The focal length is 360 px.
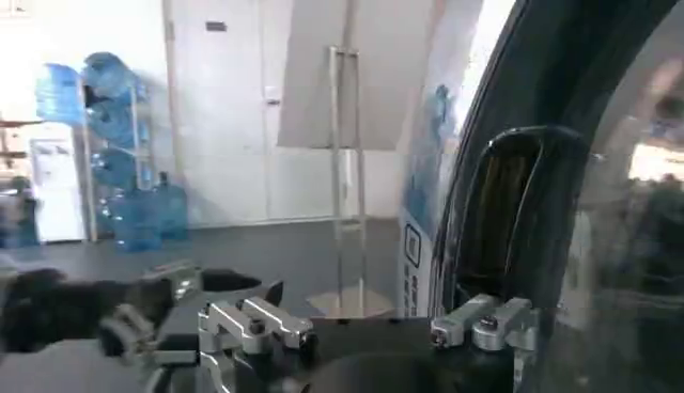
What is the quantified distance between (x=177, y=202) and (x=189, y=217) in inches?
7.34

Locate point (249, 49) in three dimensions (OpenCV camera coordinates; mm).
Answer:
(-846, -1344, 3085)

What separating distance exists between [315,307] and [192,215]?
209.2cm

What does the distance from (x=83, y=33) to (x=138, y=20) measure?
42.3cm

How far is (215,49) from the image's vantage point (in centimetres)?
302.8

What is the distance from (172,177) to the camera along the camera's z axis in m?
3.09

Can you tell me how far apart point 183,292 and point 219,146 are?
3013 mm

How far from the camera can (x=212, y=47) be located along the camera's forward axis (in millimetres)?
3019

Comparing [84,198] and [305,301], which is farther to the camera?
[84,198]

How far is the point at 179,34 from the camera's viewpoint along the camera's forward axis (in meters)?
2.95

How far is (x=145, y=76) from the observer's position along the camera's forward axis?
2929mm

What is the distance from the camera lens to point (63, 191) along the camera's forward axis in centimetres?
272.2

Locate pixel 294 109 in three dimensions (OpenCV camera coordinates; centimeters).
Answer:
(-19.4, -35.1, 132.8)

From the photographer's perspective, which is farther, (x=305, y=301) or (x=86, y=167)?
(x=86, y=167)

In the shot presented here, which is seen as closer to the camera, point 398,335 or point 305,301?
point 398,335

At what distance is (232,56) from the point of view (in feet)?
10.05

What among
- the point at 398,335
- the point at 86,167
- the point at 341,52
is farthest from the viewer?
the point at 86,167

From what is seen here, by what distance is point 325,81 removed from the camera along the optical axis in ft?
4.41

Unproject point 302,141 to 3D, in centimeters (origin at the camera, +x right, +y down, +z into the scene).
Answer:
(-16.9, -24.1, 138.7)

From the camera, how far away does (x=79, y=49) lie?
2794 mm

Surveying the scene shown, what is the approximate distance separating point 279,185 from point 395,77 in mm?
2027

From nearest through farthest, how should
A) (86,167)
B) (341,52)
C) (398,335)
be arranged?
(398,335) → (341,52) → (86,167)

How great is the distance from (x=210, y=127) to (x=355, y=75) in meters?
2.12
